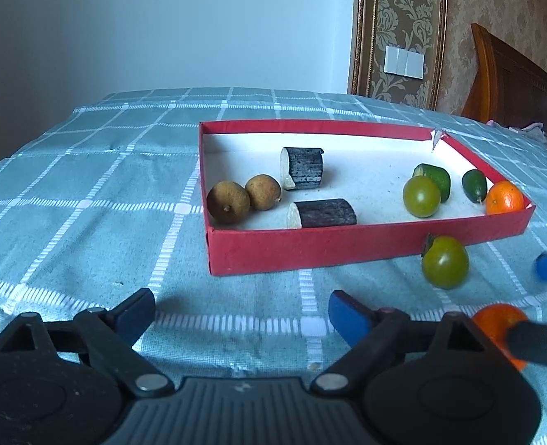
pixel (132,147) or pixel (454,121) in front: Pixel (132,147).
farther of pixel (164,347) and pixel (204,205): Pixel (204,205).
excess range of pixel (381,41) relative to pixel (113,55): 0.122 meters.
